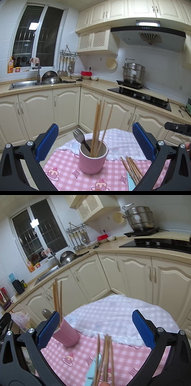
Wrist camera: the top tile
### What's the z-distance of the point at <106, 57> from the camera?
Somewhere near 1.58 metres.

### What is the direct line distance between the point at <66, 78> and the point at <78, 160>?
The distance is about 1.51 metres.

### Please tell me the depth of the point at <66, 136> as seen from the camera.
Maybe 1.26 metres.

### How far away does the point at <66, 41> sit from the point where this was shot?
The camera is 1.44 metres from the point at <66, 41>.

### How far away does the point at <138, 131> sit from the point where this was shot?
It's roughly 0.09 metres from the lens.

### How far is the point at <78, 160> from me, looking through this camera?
Close to 0.27 metres.

